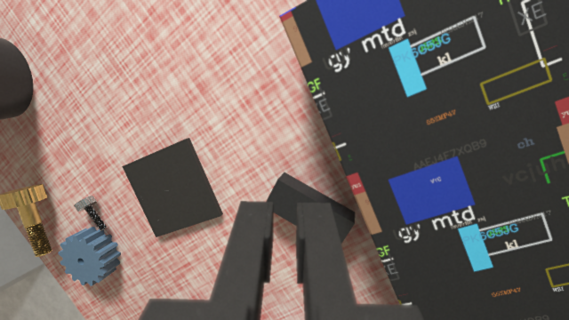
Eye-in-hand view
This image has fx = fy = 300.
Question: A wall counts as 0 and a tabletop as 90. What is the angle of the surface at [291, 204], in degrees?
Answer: 90

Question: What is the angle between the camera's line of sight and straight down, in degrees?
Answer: 18

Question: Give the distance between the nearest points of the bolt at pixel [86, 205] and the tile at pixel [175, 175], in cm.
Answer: 3.7

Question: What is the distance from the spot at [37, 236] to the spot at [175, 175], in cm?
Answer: 13.5

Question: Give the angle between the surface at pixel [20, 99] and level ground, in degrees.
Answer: 82

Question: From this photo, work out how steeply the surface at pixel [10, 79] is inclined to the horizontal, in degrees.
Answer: 82

